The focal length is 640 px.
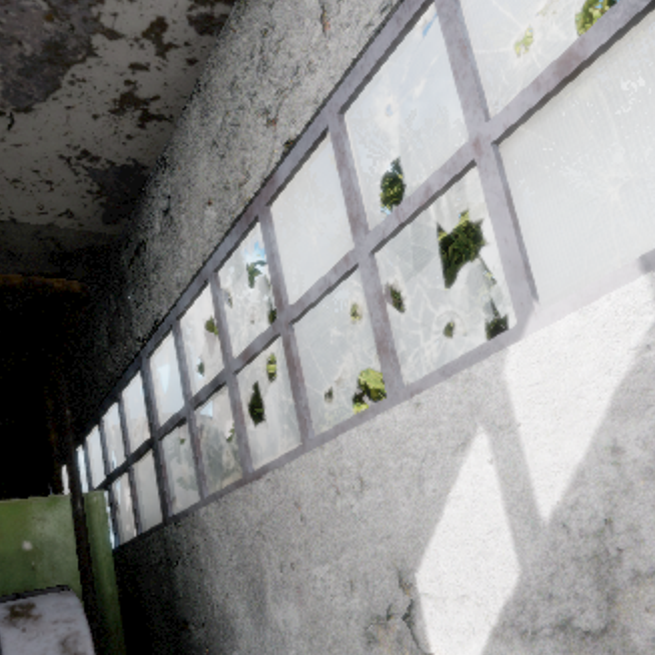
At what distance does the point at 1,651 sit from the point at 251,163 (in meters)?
4.71

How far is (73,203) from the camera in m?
9.28

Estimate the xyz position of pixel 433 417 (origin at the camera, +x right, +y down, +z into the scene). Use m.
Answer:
(0.70, 0.60, 4.10)

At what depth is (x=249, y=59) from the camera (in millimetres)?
6545

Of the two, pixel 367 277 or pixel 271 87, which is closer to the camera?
pixel 367 277

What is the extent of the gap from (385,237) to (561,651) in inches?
117

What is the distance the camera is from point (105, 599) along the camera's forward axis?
6.87 metres

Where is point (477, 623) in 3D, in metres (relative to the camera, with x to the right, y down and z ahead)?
(0.93, 1.84, 3.64)

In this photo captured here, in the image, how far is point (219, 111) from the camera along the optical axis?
7123mm

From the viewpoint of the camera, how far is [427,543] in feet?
13.4

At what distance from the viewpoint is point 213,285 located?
733 centimetres

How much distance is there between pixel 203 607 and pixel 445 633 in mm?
4389

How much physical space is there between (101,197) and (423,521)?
22.5 feet

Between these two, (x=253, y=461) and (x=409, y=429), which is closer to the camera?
(x=409, y=429)

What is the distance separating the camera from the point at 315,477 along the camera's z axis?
210 inches

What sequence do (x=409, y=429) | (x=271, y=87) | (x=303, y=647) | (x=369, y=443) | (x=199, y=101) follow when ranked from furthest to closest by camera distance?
(x=199, y=101) > (x=271, y=87) > (x=303, y=647) > (x=369, y=443) > (x=409, y=429)

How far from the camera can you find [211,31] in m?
7.08

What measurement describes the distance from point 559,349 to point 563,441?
488 millimetres

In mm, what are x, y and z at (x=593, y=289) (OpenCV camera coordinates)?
(1358, -182, 3184)

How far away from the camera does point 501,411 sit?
360cm

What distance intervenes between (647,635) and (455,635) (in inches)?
55.6

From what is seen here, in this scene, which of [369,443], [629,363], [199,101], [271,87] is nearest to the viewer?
[629,363]

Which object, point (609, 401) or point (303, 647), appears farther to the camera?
point (303, 647)
